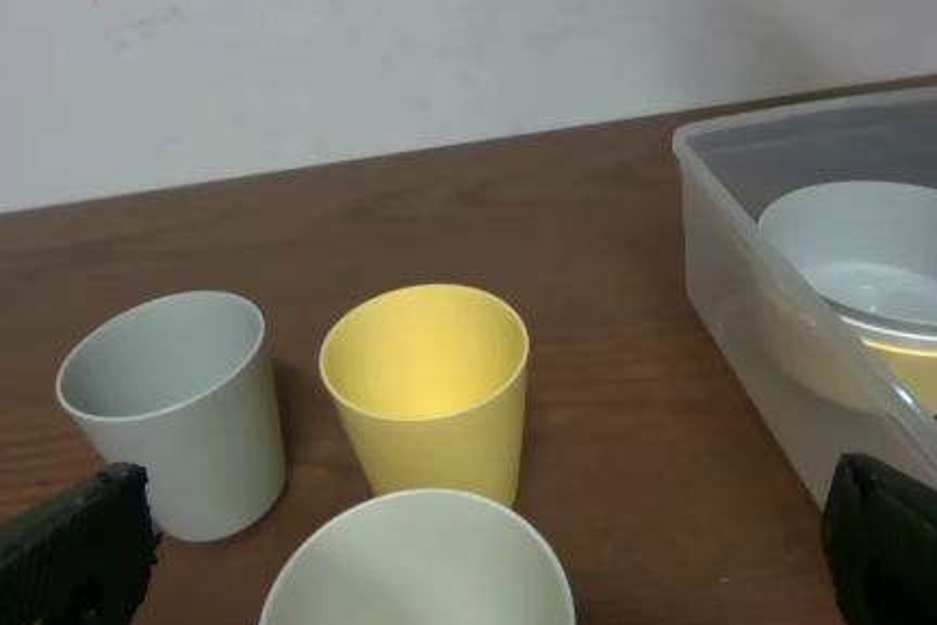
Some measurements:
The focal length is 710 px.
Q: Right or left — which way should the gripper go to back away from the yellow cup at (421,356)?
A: right
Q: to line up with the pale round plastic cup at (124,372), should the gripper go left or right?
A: left
